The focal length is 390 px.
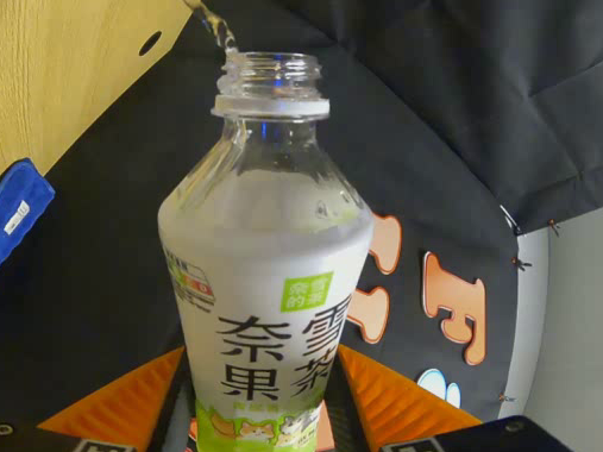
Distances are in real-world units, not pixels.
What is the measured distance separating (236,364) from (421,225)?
74.6 centimetres

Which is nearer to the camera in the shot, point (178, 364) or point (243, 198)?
point (243, 198)

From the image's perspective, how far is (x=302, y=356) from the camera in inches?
3.61

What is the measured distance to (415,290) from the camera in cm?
69.8

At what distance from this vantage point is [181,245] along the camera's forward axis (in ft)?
0.249

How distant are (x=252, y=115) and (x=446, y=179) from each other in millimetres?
848

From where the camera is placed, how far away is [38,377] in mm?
300

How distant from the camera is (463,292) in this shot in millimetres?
804

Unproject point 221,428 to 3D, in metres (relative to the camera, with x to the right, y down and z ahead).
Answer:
(-0.023, 0.077, 0.108)

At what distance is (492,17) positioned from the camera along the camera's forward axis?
2.401 ft

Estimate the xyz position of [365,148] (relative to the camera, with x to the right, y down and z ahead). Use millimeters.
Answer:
(133, -175, 747)

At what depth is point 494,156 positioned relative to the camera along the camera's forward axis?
91.8cm

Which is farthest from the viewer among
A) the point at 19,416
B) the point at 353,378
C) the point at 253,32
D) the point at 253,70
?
the point at 253,32

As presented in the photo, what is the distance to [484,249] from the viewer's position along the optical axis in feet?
2.966

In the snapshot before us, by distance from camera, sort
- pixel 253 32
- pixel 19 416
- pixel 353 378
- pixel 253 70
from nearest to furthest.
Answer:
pixel 253 70
pixel 353 378
pixel 19 416
pixel 253 32

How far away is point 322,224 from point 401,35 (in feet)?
2.917

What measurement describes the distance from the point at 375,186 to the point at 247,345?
68.7cm

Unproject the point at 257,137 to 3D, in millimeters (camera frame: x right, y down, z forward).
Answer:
(-9, -22, 80)

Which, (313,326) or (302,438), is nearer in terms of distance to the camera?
(313,326)

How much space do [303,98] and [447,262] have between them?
2.647 ft

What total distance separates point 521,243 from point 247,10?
1.024 m

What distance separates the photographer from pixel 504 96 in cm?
84.7

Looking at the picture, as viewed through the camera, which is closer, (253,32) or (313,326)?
(313,326)
